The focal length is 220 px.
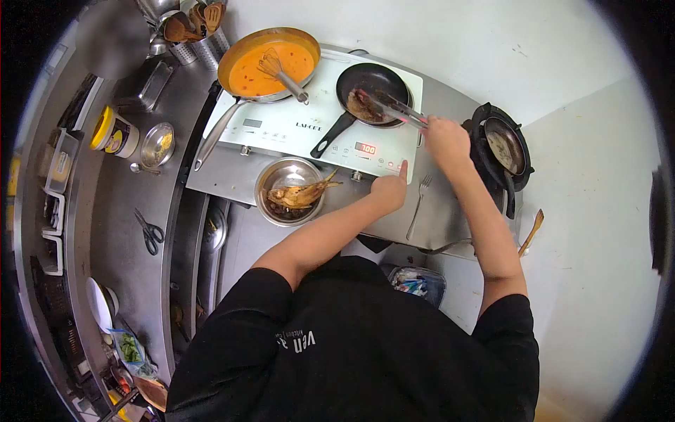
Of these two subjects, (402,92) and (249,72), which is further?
(402,92)

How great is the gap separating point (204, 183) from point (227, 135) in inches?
6.45

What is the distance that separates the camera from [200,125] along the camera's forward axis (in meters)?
0.59

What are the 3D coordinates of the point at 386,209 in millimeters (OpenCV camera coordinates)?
(93, -21, 401)

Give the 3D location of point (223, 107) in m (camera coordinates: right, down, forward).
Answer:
(-0.320, -0.319, 0.486)

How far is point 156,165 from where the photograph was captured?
0.56 m

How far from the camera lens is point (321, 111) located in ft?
1.70

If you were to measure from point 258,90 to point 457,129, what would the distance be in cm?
48.9

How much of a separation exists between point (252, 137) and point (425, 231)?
1.967 feet

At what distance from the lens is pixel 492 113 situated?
482 mm

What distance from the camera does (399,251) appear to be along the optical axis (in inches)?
55.91

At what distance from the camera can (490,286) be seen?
293 millimetres

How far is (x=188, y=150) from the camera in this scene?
0.58m

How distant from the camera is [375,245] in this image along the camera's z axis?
0.89 metres

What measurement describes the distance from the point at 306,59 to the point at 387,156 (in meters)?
0.37

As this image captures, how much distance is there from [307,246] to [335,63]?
1.804ft

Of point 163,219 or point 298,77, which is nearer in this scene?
point 298,77

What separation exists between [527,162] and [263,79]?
0.86 meters

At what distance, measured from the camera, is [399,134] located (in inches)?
21.61

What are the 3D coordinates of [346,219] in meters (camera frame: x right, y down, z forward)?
(0.016, -0.002, 0.369)
